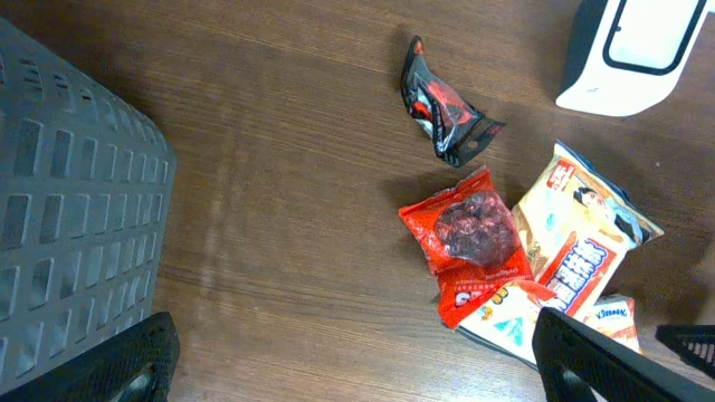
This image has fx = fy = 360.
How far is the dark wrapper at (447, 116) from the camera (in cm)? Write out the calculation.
Real size: about 12.0 cm
Opposite edges: (402, 70), (481, 151)
Apparent size = sqrt((481 - 402)^2 + (151 - 70)^2) = 113 px
Distance = focal length * real size / apparent size = 360 * 12.0 / 113 = 38.2 cm
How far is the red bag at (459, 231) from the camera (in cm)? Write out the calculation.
Real size: about 11.2 cm
Opposite edges: (439, 192), (491, 295)
Apparent size = sqrt((491 - 439)^2 + (295 - 192)^2) = 115 px
Distance = focal length * real size / apparent size = 360 * 11.2 / 115 = 35.1 cm
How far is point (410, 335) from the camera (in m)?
0.394
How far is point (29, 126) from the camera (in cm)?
17.4
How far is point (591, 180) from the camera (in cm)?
33.5
